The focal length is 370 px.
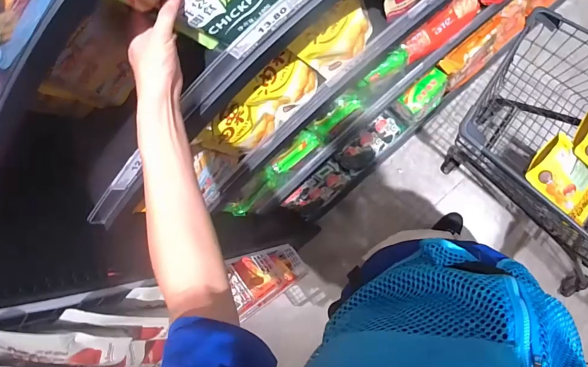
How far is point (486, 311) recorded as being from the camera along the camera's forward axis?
28.2cm

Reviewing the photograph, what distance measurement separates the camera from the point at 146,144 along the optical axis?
378 mm

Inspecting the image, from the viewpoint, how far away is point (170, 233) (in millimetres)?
380

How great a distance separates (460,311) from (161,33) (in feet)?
1.310

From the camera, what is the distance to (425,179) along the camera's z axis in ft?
4.419

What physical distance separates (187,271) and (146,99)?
0.182 metres

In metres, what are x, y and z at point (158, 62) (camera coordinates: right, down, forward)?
(-0.147, -0.120, 0.357)

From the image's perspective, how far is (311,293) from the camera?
4.966 ft

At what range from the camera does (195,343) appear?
282 mm

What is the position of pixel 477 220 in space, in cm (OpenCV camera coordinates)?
(68.3, 15.0, 127.7)

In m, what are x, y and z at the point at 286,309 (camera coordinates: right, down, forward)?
(-0.046, 0.508, 1.460)

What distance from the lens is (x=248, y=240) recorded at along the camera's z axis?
126.7 centimetres

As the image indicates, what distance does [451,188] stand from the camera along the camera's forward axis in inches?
51.51

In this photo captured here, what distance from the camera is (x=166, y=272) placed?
37.7 centimetres
